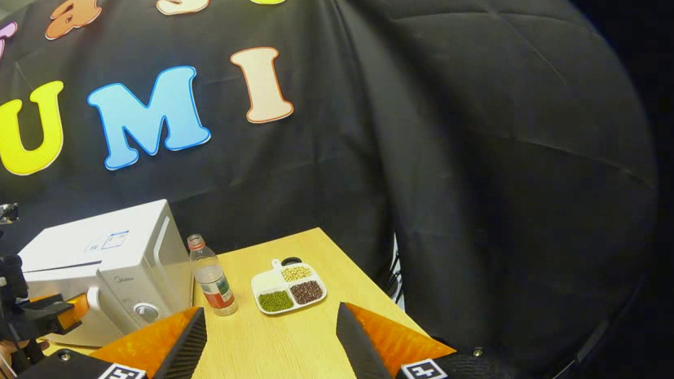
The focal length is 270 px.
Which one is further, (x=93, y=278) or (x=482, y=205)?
(x=482, y=205)

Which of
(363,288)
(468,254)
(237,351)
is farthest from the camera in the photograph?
(468,254)

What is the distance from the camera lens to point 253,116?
68.1 centimetres

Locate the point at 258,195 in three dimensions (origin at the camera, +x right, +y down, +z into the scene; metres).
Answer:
(-0.224, 0.018, 0.726)

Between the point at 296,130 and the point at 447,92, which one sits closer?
the point at 447,92

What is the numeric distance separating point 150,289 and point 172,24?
30.78 inches

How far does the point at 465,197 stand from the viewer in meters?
0.652

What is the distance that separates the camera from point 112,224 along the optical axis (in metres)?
0.379

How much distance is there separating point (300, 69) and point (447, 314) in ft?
3.314

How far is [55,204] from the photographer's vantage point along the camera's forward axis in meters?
0.396

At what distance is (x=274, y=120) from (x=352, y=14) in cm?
54.4

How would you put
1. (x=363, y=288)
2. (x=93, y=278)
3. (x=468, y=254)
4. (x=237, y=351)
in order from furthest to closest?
(x=468, y=254) → (x=363, y=288) → (x=237, y=351) → (x=93, y=278)

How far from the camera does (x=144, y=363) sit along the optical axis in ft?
0.189

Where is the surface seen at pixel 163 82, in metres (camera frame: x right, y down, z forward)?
(-0.436, -0.339, 0.525)

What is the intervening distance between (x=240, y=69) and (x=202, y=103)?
6.26 inches

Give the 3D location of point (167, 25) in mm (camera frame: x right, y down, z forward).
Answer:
(-433, -558, 485)

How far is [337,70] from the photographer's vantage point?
2.556ft

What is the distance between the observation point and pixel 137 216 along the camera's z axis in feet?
1.376

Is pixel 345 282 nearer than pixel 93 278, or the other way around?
pixel 93 278

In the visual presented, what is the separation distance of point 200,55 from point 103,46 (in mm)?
307

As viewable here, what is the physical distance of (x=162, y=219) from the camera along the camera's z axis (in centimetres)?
43.8

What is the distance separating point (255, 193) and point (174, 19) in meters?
0.665

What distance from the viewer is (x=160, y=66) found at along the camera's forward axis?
0.510 m
